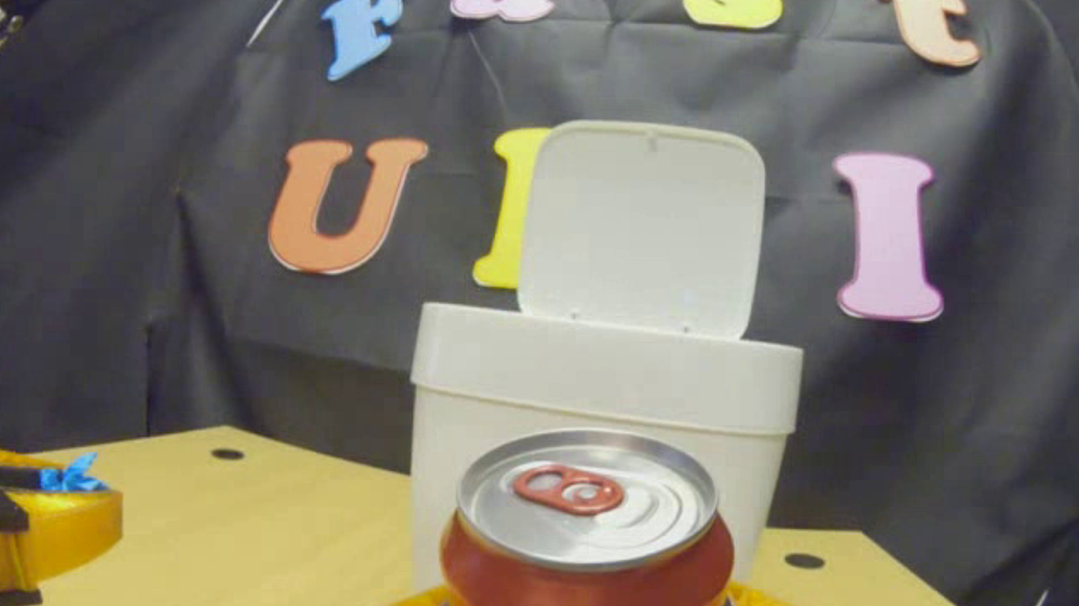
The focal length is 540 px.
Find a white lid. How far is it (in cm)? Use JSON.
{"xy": [646, 195], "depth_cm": 43.4}
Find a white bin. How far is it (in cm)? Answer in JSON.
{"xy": [624, 357], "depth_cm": 25.3}
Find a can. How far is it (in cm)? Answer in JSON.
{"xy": [584, 553], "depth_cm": 9.5}
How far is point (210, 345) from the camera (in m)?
0.91
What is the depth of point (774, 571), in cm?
61.1
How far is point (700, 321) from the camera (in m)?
0.43
